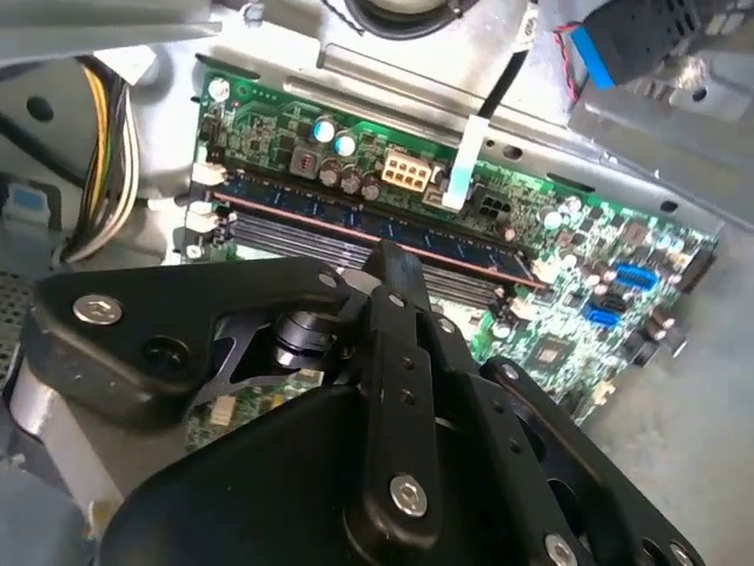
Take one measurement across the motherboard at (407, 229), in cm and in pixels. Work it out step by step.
True span ≈ 24.5 cm
Endpoints: (197, 143), (684, 344)
Apparent span = √((684 - 197)² + (344 - 143)²) = 527 px
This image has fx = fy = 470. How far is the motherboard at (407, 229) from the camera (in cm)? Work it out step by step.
Distance from the camera = focal length × true span / apparent span = 470 × 24.5 / 527 = 21.9 cm
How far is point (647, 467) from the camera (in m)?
0.23
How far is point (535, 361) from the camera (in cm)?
25.3
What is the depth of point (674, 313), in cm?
23.8
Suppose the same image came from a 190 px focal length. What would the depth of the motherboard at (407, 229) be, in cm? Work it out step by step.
Distance from the camera = focal length × true span / apparent span = 190 × 24.5 / 527 = 8.8 cm
